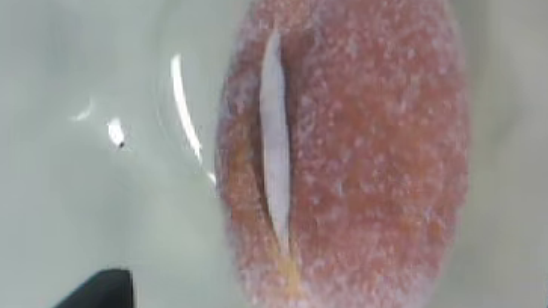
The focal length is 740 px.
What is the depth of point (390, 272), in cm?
16.7
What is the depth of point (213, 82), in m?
0.218
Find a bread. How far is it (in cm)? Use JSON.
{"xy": [344, 144], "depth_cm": 16.0}
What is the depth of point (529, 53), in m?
0.219
